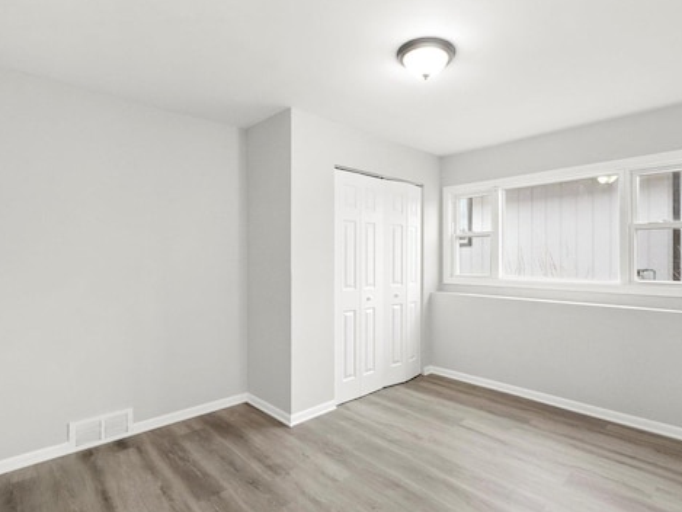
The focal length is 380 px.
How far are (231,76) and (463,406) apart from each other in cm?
334

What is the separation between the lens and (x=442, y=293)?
4444 mm

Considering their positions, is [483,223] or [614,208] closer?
[614,208]

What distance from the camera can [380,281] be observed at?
3978 mm

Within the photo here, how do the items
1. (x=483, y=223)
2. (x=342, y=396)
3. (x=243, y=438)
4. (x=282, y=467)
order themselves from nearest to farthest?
1. (x=282, y=467)
2. (x=243, y=438)
3. (x=342, y=396)
4. (x=483, y=223)

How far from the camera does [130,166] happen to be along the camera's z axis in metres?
3.29

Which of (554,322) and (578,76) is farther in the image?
(554,322)

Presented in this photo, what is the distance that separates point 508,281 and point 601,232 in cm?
104

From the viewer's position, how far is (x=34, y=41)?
2478 millimetres

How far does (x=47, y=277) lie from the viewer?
2.96 m

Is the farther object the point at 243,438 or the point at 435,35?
the point at 243,438

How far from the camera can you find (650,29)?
190 cm

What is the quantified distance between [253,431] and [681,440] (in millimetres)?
3344

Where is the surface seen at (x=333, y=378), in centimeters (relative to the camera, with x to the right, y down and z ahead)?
(-4, 114, 358)

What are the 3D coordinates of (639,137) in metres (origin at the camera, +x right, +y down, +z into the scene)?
(2.62, -1.04, 3.01)

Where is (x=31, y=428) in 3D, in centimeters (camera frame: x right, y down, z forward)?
(-206, 117, 288)

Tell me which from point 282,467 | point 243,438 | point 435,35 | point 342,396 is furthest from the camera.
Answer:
point 342,396

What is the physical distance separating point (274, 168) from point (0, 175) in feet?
5.86

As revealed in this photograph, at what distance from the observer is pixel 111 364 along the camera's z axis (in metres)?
3.20

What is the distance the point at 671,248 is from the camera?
9.56ft

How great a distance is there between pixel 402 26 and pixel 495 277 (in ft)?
9.55

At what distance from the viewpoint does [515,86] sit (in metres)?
2.67

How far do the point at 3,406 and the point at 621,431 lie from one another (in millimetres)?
4457
